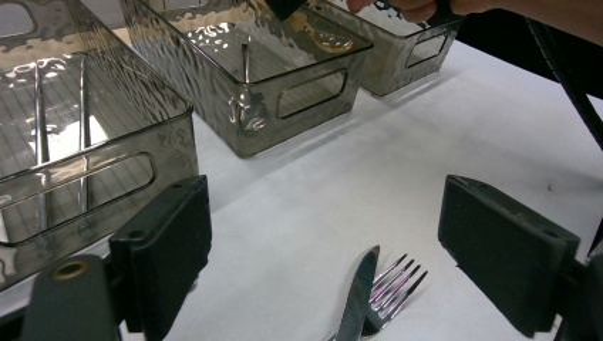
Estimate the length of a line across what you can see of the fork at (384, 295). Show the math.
True span ≈ 2.2 cm
Edges: (373, 288), (402, 308)
Span in the image = √((402 − 373)² + (308 − 288)²) = 35 px
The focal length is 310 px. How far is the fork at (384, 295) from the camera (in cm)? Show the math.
Distance = focal length × true span / span in the image = 310 × 2.2 / 35 = 19.5 cm
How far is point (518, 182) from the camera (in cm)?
30.2
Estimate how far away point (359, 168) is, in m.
0.287
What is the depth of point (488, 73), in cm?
46.5
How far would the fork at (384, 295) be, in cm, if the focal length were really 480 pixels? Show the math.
Distance = focal length × true span / span in the image = 480 × 2.2 / 35 = 30.2 cm
